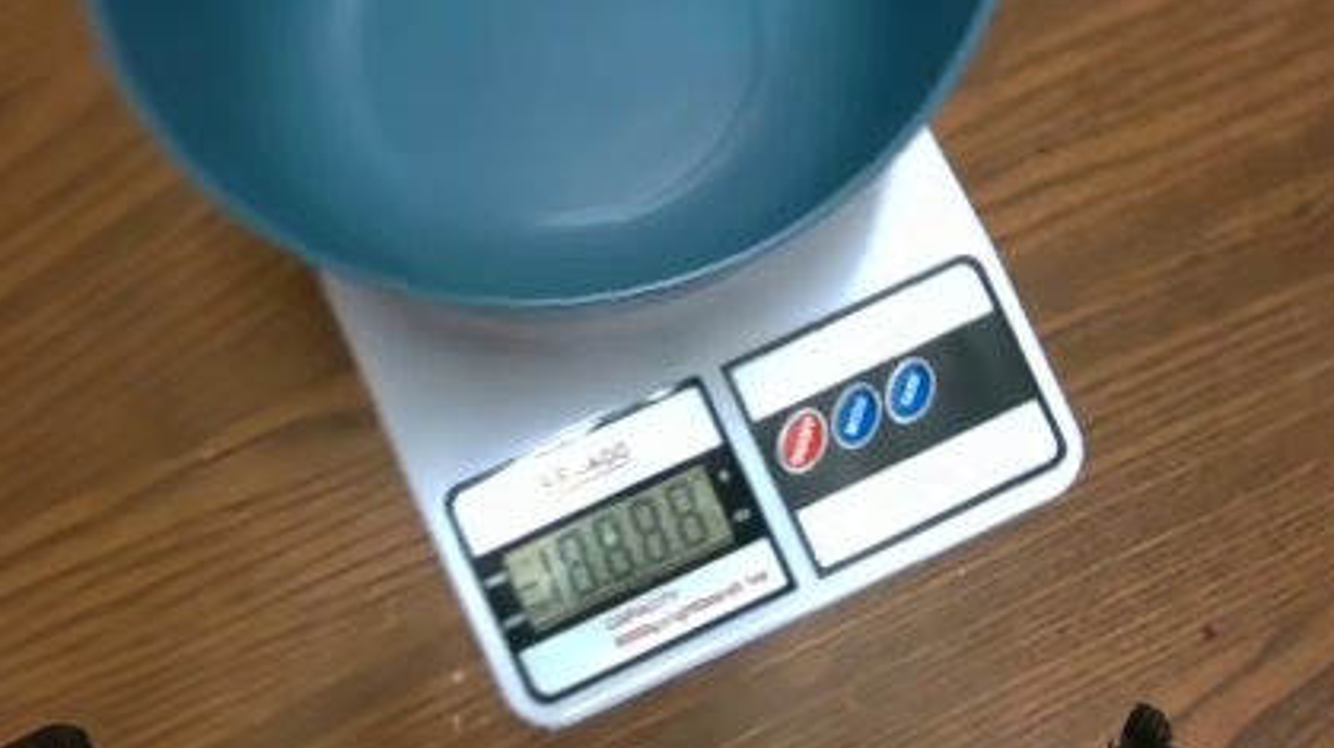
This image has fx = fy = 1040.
[request] will need to grip the display, how wide is it
[reply] around 2.0 cm
[request] How far is the blue bowl from me, looking through this camera?
[reply] around 24.2 cm
[request] How much length does the display have?
[reply] around 5.2 cm
